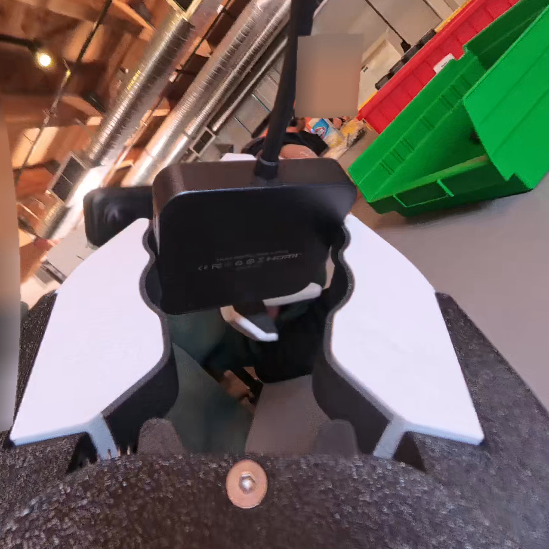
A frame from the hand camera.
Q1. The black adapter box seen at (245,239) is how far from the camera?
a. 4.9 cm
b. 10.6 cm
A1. b

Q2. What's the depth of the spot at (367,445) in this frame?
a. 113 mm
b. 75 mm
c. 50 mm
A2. b

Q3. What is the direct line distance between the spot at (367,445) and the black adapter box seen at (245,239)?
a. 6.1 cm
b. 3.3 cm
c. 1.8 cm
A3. a

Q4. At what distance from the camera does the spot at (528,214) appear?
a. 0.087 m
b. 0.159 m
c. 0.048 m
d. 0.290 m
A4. d

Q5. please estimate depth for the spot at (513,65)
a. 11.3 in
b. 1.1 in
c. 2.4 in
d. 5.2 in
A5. a

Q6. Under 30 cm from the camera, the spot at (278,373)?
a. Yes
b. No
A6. b

